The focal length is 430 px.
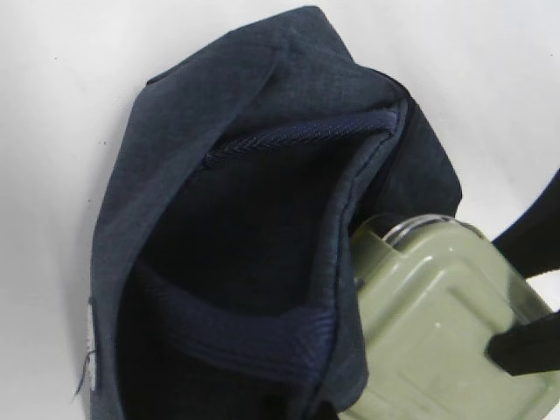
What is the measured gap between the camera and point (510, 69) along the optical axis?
46.6cm

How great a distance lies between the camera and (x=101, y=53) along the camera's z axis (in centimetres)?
31.7

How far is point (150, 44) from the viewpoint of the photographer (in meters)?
0.330

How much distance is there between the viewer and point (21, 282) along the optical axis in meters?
0.261

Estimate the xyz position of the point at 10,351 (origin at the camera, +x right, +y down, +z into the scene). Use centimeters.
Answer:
(-15.5, 8.9, 24.9)

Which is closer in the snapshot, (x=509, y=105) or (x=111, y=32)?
(x=111, y=32)

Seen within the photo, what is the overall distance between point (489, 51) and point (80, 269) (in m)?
0.445

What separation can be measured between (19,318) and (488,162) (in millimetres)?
400

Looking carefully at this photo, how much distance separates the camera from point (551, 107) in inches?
18.54

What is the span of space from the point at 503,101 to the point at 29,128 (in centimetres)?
43.0

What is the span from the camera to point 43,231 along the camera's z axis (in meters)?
0.272

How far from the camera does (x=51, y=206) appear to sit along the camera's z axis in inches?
10.90

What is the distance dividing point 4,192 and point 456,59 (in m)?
0.413

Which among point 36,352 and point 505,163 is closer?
point 36,352

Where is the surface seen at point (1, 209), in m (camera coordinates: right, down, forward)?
(-0.173, 0.008, 0.269)

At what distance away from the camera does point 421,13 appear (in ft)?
1.452

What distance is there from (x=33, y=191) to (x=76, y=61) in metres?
0.099

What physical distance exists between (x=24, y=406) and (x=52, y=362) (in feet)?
0.085

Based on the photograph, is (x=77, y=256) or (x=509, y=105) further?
(x=509, y=105)

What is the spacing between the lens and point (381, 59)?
1.328 ft

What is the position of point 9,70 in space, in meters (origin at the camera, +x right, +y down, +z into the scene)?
(-0.183, -0.085, 0.294)
